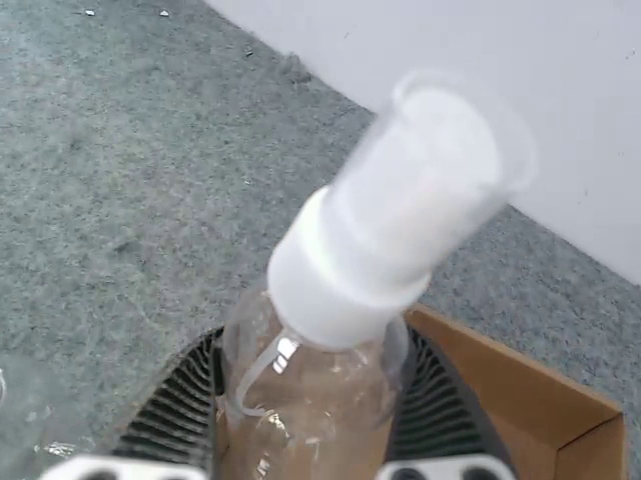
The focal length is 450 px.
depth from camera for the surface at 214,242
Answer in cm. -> approximately 34.8 centimeters
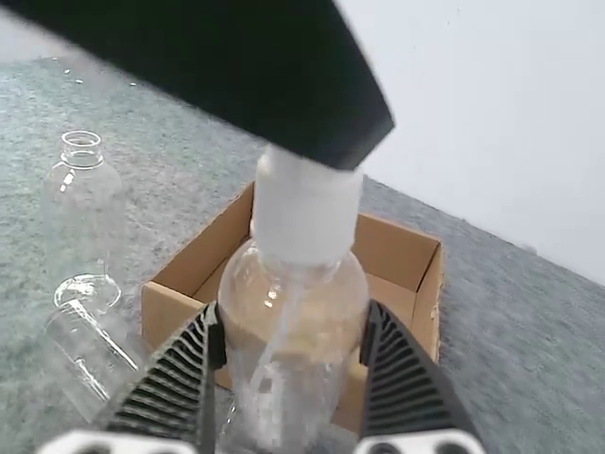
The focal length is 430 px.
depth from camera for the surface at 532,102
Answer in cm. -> approximately 43.4 centimeters
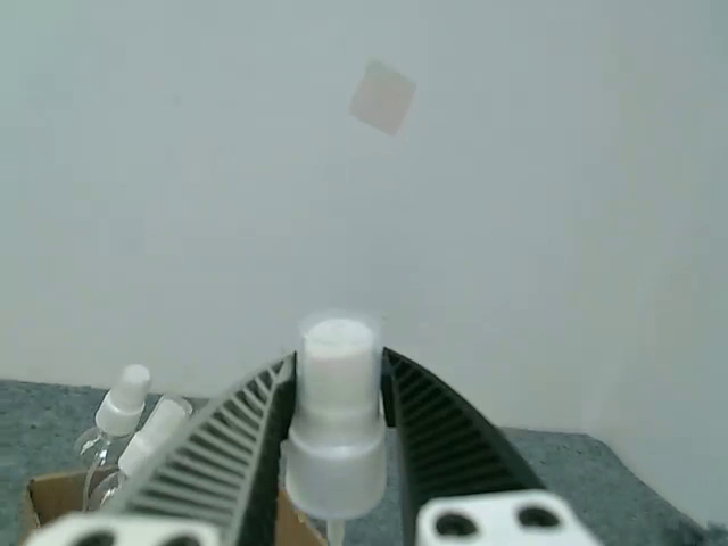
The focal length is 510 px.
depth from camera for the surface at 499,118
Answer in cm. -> approximately 58.1 centimeters
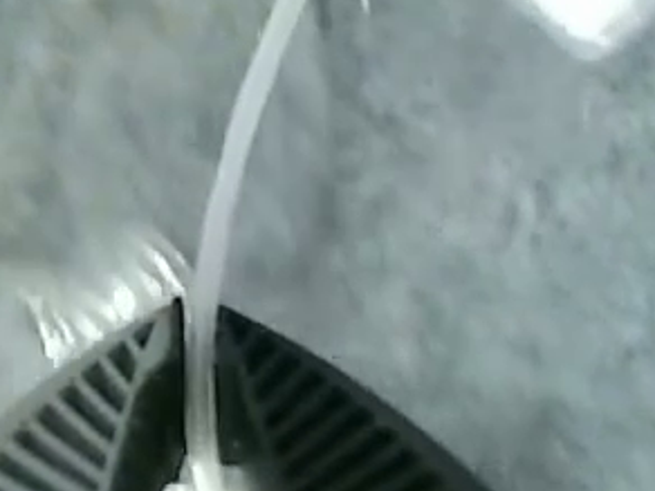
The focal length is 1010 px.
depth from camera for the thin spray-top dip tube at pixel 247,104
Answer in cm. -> approximately 15.1 centimeters
